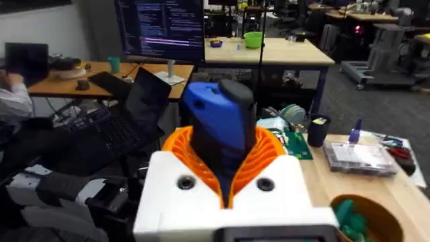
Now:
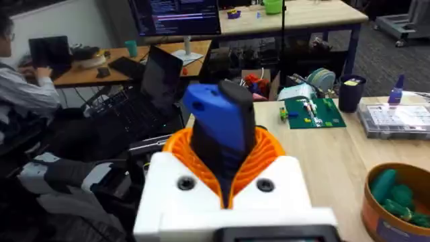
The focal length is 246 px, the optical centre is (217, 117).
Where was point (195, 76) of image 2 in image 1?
[176, 98]
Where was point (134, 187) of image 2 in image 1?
[128, 203]
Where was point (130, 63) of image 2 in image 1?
[112, 79]
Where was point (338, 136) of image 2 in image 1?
[306, 167]
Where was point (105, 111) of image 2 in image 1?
[84, 125]
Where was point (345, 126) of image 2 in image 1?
[312, 159]
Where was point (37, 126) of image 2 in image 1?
[4, 133]
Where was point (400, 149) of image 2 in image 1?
[357, 183]
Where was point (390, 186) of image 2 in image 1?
[348, 214]
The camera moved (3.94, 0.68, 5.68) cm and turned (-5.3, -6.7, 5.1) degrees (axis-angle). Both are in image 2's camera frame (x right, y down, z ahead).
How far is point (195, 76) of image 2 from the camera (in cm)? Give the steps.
Match in image 1: (176, 98)
Lens distortion: small
With the camera's turn undone = (176, 98) rotated by (5.3, 6.7, -5.1) degrees = (202, 78)
Disparity in x = 202 - 195 = 7 px, too small to triangulate
Estimated depth ≈ 141.8 cm
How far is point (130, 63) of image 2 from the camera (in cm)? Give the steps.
Match in image 1: (112, 79)
Lens distortion: small
With the camera's turn undone = (112, 79) rotated by (5.3, 6.7, -5.1) degrees = (139, 66)
Disparity in x = 139 - 130 = 9 px, too small to triangulate
Estimated depth ≈ 165.4 cm
